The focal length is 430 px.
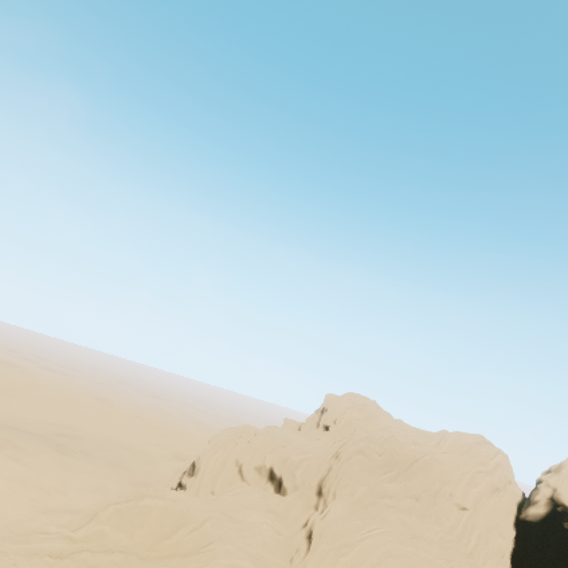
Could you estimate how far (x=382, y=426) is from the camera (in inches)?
2310

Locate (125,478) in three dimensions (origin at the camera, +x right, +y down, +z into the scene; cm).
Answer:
(-2860, 3590, 8497)

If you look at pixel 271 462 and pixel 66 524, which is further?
pixel 271 462

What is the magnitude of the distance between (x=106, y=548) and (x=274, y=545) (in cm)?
1505

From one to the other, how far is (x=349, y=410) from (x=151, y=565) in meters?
34.4

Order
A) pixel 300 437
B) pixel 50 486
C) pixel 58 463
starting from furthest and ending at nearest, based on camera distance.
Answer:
pixel 58 463 > pixel 50 486 > pixel 300 437

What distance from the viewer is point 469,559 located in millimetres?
43347

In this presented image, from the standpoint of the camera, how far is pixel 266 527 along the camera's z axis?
43.1 m

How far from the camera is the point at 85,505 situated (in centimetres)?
6614

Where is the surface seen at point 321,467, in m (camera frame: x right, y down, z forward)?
(4.62, 20.73, 49.97)

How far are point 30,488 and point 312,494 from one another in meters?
39.5

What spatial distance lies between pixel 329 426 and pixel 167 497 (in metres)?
29.2

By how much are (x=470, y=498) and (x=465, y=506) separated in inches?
40.2

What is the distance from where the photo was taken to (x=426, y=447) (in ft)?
171

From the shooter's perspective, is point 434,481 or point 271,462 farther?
point 271,462

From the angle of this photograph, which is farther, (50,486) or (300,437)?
(50,486)

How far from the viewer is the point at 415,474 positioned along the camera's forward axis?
158 ft

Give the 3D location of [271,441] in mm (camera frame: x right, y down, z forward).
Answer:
(-1029, 18730, 53117)

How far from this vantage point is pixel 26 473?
213ft

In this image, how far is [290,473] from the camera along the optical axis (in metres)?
50.2

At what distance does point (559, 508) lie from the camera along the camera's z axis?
41536 millimetres

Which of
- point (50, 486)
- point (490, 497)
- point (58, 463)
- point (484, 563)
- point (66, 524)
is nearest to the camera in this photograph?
point (66, 524)

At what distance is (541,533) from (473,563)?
303 inches
